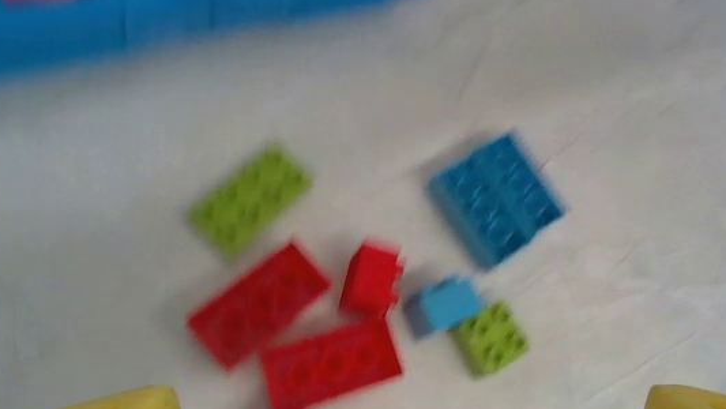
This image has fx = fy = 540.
Operator: Using top-left origin pixel coordinates, which of the green brick near (x=269, y=183) or the small blue brick near (x=447, y=304) has the minimum vertical coordinate?
Robot: the green brick
Operator: Switching this landscape shot to portrait by rotating it 90 degrees to the right, is the green brick near (x=269, y=183) below or above the small blue brick near (x=447, y=304)?
Robot: above
